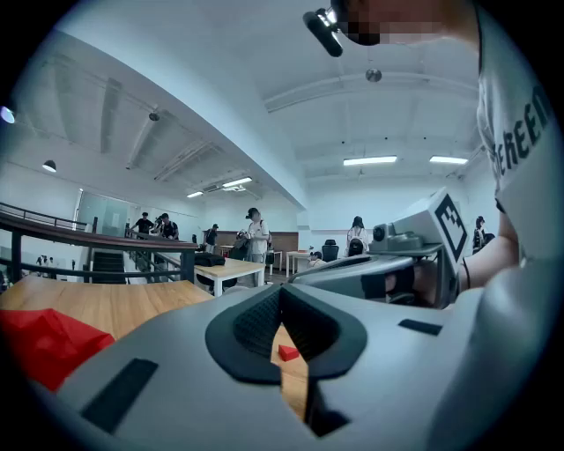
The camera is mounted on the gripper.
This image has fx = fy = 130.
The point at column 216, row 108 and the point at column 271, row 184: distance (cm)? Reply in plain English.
As the crow flies, the point at column 216, row 108 to the point at column 271, row 184 is 164.1 cm.
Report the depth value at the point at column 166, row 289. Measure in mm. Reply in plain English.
Looking through the camera, the point at column 166, row 289 is about 539 mm away.
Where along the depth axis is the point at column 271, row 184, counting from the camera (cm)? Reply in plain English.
The z-distance from the camera to the point at column 271, row 184 is 256.8 cm.
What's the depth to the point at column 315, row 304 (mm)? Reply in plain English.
In this image, the depth of the point at column 315, row 304 is roughly 72 mm.
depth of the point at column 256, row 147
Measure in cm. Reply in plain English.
From the viewpoint of this photo, the point at column 256, row 147 is 180.1 cm away.
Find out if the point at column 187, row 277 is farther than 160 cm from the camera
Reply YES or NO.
NO.
